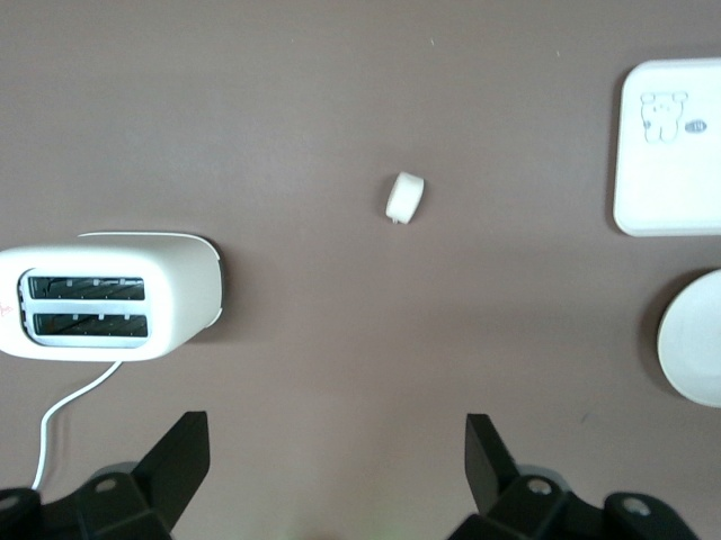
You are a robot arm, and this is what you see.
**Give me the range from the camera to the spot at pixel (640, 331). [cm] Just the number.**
62.0

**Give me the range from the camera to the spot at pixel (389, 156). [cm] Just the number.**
58.7

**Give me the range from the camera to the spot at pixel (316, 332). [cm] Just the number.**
63.2

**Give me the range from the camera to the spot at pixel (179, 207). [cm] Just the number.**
60.6

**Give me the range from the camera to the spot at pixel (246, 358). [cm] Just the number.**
64.2

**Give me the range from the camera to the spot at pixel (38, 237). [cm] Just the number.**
61.9

